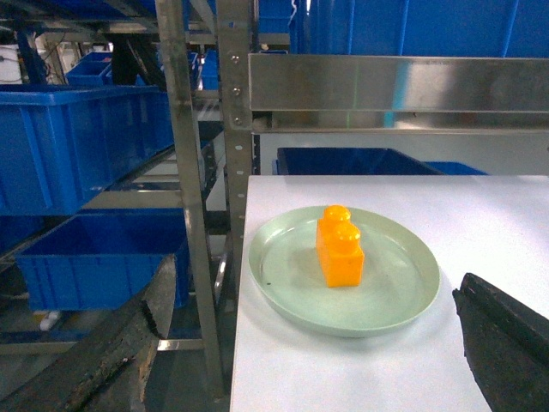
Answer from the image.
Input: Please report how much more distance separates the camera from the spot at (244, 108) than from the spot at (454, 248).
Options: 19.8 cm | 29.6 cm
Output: 19.8 cm
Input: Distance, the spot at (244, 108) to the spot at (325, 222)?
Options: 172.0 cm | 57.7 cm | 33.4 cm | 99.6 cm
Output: 33.4 cm
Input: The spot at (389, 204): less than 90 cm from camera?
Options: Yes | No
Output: Yes
